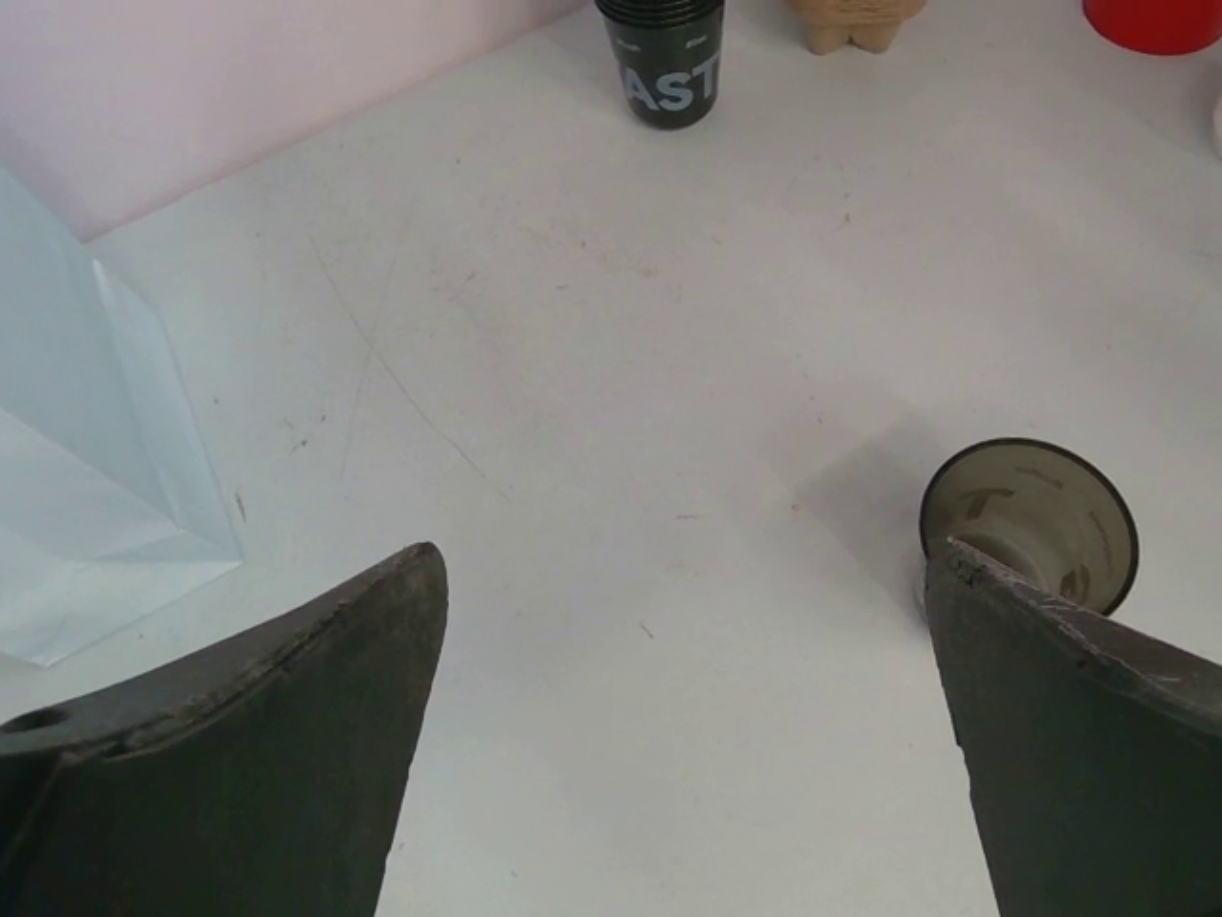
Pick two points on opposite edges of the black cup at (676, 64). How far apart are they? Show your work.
Real size ≈ 6.7 cm
Edge pixels: (619, 64), (718, 64)
Size in pixels = 718 - 619 = 99 px
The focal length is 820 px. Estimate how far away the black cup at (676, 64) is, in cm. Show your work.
Distance from the camera = focal length · real size / size in pixels = 820 · 6.7 / 99 = 55.5 cm
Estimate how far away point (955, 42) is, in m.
0.620
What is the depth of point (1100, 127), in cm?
57.0
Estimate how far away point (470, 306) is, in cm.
53.1
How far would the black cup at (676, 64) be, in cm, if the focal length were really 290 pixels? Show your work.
Distance from the camera = focal length · real size / size in pixels = 290 · 6.7 / 99 = 19.6 cm
